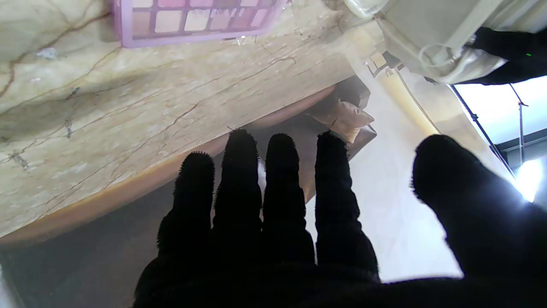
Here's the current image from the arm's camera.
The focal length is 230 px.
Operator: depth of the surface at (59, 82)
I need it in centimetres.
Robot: Close to 14 centimetres.
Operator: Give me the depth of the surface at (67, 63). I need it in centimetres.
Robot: I'd estimate 13 centimetres.
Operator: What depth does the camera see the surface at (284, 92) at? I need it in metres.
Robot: The depth is 0.48 metres.
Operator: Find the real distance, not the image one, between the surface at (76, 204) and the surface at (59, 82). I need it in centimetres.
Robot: I get 26 centimetres.
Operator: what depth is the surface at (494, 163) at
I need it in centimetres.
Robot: Approximately 87 centimetres.
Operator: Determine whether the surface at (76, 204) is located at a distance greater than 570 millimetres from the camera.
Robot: no
